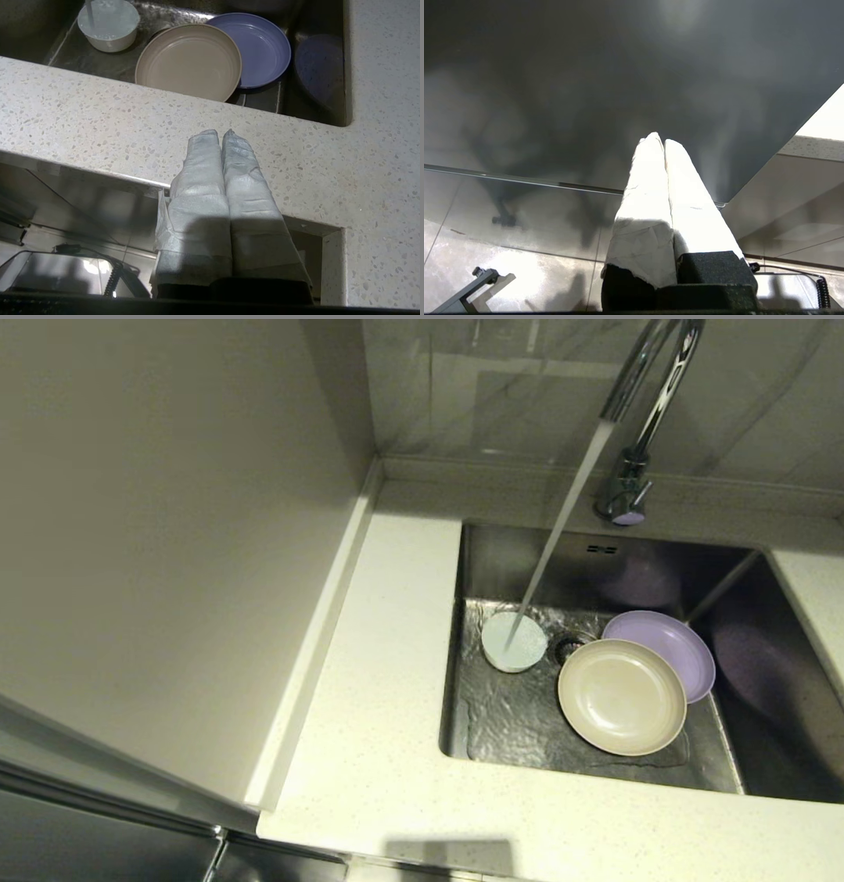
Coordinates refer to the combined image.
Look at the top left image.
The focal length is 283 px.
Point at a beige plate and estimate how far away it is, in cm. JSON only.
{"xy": [188, 62], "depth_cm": 51.5}
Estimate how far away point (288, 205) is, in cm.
23.1
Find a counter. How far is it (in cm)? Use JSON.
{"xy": [41, 113], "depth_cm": 25.7}
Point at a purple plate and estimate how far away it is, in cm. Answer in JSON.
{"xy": [260, 49], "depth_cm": 55.6}
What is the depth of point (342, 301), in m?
0.207
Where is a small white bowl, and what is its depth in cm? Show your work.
Location: (109, 23)
Endpoints: (78, 26), (137, 26)
Apparent span = 137 - 78 = 59 px
Real span ≈ 11.2 cm
Depth = focal length × real span / apparent span = 283 × 11.2 / 59 = 53.7 cm
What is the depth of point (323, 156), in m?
0.251
